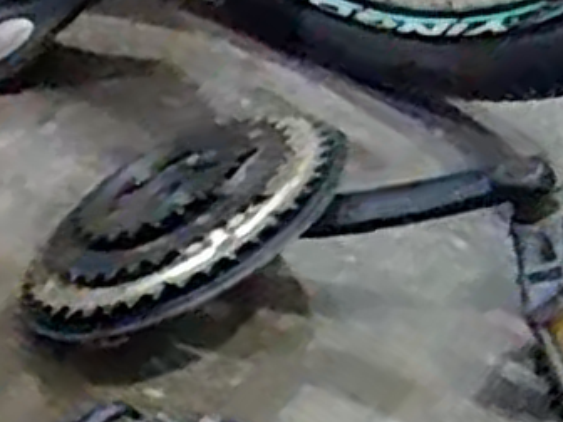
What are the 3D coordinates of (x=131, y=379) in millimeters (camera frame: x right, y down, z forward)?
(-71, 80, 541)

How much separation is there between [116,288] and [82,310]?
0.75 inches

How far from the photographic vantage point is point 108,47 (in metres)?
0.812

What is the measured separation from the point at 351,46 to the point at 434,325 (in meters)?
0.260

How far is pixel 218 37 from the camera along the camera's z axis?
2.766ft

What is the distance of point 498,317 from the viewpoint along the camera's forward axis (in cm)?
60.2

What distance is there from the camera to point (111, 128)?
0.727 metres

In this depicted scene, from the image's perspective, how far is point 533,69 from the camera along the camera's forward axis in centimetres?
70.2

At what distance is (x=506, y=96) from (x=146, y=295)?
0.319 m

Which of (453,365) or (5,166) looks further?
(5,166)

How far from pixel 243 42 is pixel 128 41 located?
8.3 centimetres

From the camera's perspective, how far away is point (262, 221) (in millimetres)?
516

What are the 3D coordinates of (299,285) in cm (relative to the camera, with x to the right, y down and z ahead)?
(0.9, 4.0, 61.4)

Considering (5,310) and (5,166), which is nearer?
(5,310)

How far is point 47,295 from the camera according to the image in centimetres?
54.4

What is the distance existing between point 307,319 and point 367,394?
0.200 feet

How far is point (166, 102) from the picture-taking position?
2.509ft

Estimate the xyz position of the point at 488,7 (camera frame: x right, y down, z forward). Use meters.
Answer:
(0.120, -0.118, 0.689)

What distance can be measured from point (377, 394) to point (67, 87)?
0.331 metres

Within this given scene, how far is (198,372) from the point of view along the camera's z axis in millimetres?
551
